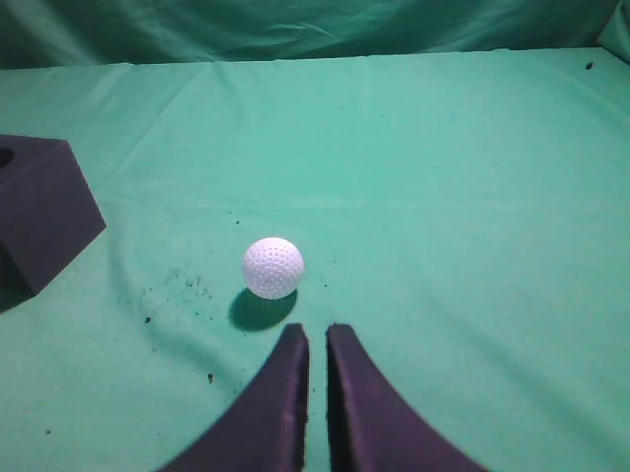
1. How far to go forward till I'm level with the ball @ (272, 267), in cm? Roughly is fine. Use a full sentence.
The gripper's remaining advance to be level with the ball @ (272, 267) is 15 cm.
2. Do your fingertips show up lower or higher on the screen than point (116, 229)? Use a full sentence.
The fingertips are lower in the photo.
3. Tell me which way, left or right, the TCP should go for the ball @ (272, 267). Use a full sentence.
In this image, the ball @ (272, 267) sits on the gripper's left.
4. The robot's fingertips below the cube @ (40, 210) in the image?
Yes.
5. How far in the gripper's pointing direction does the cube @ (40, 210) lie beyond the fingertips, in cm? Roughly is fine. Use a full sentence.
Projected onto the approach axis, the distance from the fingertips to the cube @ (40, 210) comes to 21 cm.
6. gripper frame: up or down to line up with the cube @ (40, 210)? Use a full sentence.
To aim directly at the cube @ (40, 210), the end effector must shift, in its own frame, down.
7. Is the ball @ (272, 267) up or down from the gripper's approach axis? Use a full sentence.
In gripper coordinates, the vertical direction toward the ball @ (272, 267) is down.
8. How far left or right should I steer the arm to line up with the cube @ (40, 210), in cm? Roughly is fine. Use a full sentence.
To be in line with the cube @ (40, 210), the fingertips should slide 18 cm left.
